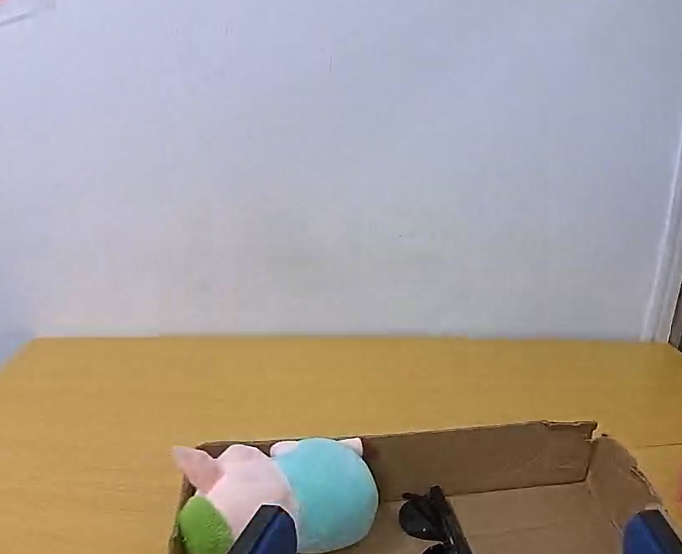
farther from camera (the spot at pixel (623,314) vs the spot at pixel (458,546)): The spot at pixel (623,314).
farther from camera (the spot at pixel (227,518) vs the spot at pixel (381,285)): The spot at pixel (381,285).
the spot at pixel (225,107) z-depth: 78.7 centimetres.
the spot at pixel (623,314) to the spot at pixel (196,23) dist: 92.8 centimetres.
